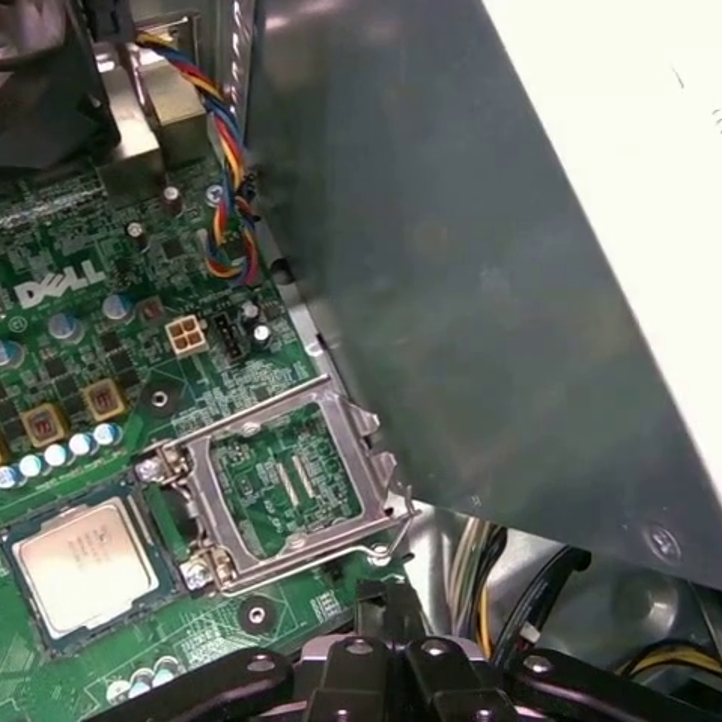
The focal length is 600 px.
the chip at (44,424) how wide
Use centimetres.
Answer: 1.1 centimetres
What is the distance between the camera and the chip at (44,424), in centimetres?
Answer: 17.6 centimetres
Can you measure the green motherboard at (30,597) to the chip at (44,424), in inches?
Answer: 2.0 inches
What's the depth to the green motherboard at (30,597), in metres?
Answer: 0.173 metres
